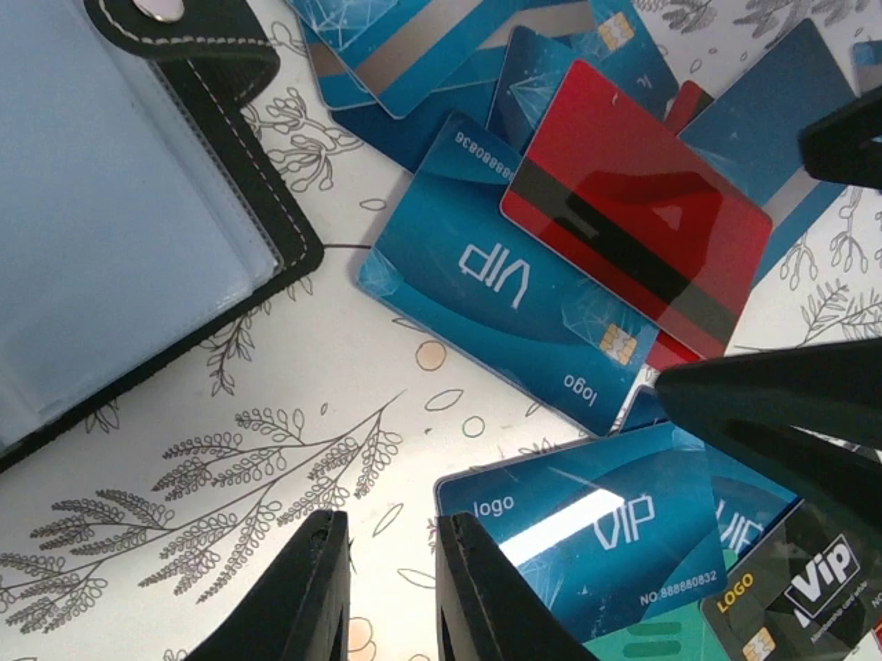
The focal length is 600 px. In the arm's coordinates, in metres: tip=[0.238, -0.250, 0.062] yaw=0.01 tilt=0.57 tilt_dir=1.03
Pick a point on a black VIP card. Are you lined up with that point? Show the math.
Black VIP card: at (813, 585)
Where the gripper would land: (326, 476)
Offset right in the picture ≈ 0.159 m
Offset up in the picture ≈ -0.047 m
Picture right, in the arm's axes = (cos(yaw), sin(yaw)) = (cos(0.01), sin(0.01)) = (1.000, 0.010)
Picture up, in the arm's axes = (-sin(yaw), cos(yaw)) = (-0.010, 1.000)
Move = offset right · picture right + offset up · picture up = 0.159 · (1.000, 0.010) + (-0.047) · (-0.010, 1.000) = (0.159, -0.045) m
Target = tip + move = (0.238, -0.250) + (0.159, -0.045) = (0.397, -0.295) m
Length of the move = √(0.159² + (-0.045)²) = 0.165 m
Lined up (within 0.02 m)? 0.165 ≥ 0.02, so no
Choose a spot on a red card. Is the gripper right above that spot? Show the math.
Red card: at (615, 196)
Where the gripper would land: (326, 476)
Offset right in the picture ≈ 0.084 m
Offset up in the picture ≈ 0.074 m
Picture right, in the arm's axes = (cos(yaw), sin(yaw)) = (cos(0.01), sin(0.01)) = (1.000, 0.010)
Picture up, in the arm's axes = (-sin(yaw), cos(yaw)) = (-0.010, 1.000)
Move = offset right · picture right + offset up · picture up = 0.084 · (1.000, 0.010) + 0.074 · (-0.010, 1.000) = (0.083, 0.075) m
Target = tip + move = (0.238, -0.250) + (0.083, 0.075) = (0.321, -0.175) m
Length of the move = √(0.083² + 0.075²) = 0.112 m
Lined up (within 0.02 m)? 0.112 ≥ 0.02, so no
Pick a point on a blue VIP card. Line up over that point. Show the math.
Blue VIP card: at (456, 269)
Where the gripper would land: (326, 476)
Offset right in the picture ≈ 0.034 m
Offset up in the picture ≈ 0.053 m
Picture right, in the arm's axes = (cos(yaw), sin(yaw)) = (cos(0.01), sin(0.01)) = (1.000, 0.010)
Picture up, in the arm's axes = (-sin(yaw), cos(yaw)) = (-0.010, 1.000)
Move = offset right · picture right + offset up · picture up = 0.034 · (1.000, 0.010) + 0.053 · (-0.010, 1.000) = (0.033, 0.053) m
Target = tip + move = (0.238, -0.250) + (0.033, 0.053) = (0.271, -0.197) m
Length of the move = √(0.033² + 0.053²) = 0.062 m
Already lined up (within 0.02 m)? 0.062 ≥ 0.02, so no
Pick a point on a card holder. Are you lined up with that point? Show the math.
Card holder: at (47, 205)
Where the gripper would land: (326, 476)
Offset right in the picture ≈ -0.060 m
Offset up in the picture ≈ 0.063 m
Picture right, in the arm's axes = (cos(yaw), sin(yaw)) = (cos(0.01), sin(0.01)) = (1.000, 0.010)
Picture up, in the arm's axes = (-sin(yaw), cos(yaw)) = (-0.010, 1.000)
Move = offset right · picture right + offset up · picture up = -0.060 · (1.000, 0.010) + 0.063 · (-0.010, 1.000) = (-0.061, 0.062) m
Target = tip + move = (0.238, -0.250) + (-0.061, 0.062) = (0.177, -0.188) m
Length of the move = √((-0.061)² + 0.062²) = 0.087 m
Lined up (within 0.02 m)? 0.087 ≥ 0.02, so no
